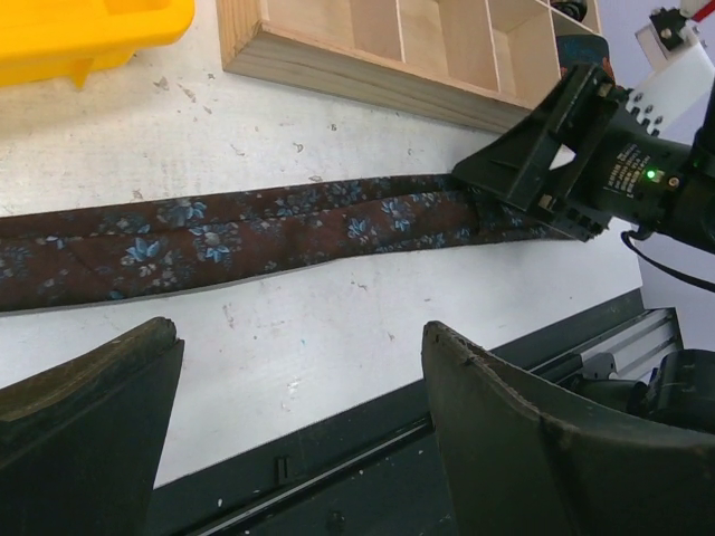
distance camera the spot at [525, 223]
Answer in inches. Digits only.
18.5
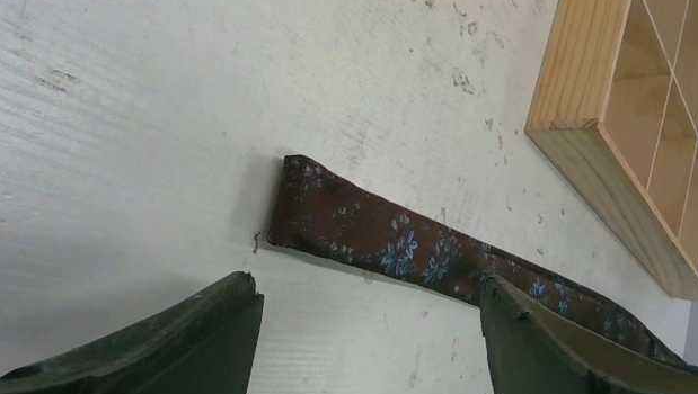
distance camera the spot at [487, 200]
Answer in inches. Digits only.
11.7
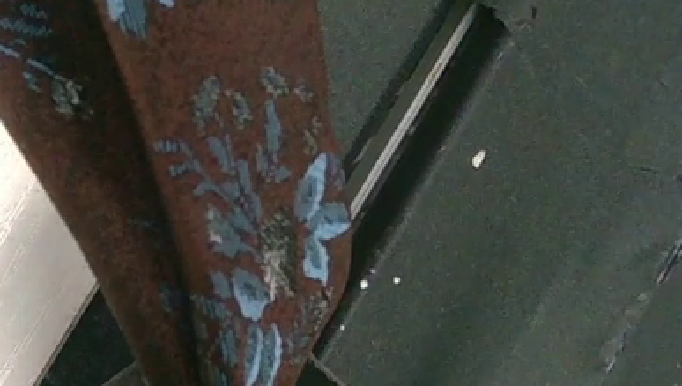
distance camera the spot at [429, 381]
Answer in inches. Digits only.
6.0
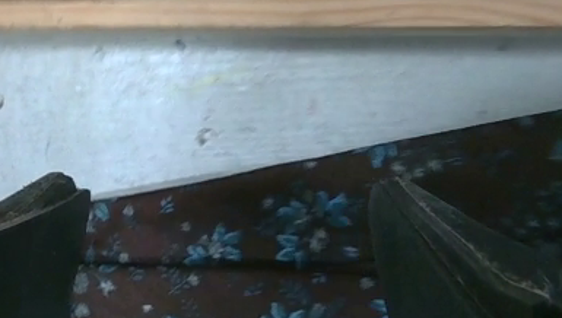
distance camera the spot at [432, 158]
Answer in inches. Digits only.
7.5
